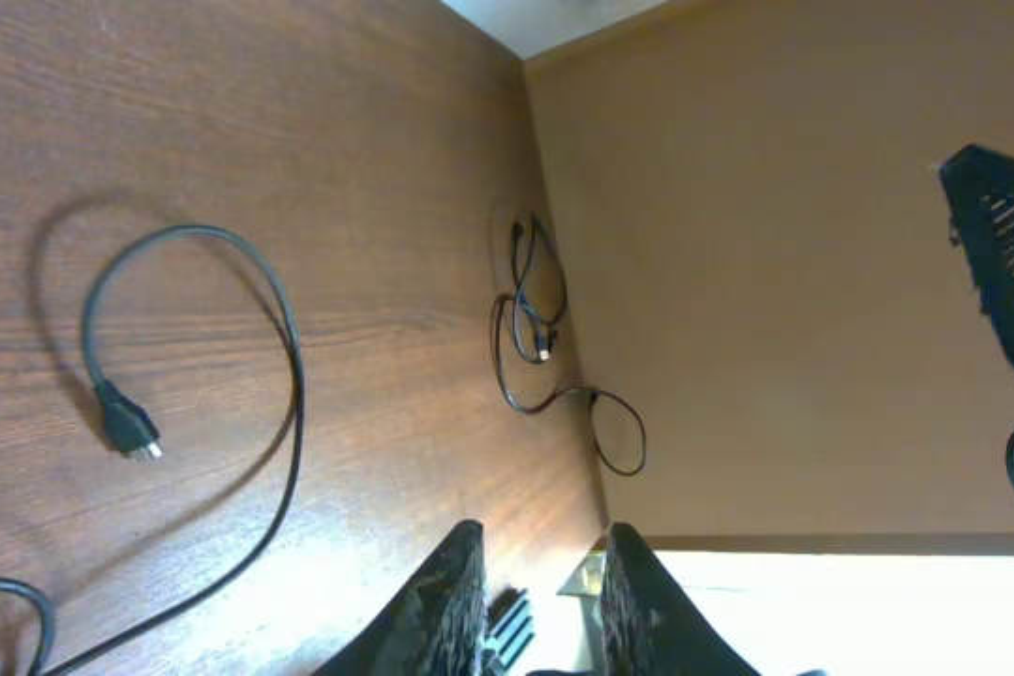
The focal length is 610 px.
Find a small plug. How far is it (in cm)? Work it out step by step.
Location: (132, 432)
Edge pixels: (97, 397), (157, 457)
Span in the image = sqrt((157 - 97)^2 + (457 - 397)^2) = 85 px
True span: about 4.9 cm
Distance = focal length * true span / span in the image = 610 * 4.9 / 85 = 35.2 cm
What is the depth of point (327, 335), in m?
0.517
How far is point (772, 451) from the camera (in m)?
0.925
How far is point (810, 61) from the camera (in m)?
0.860
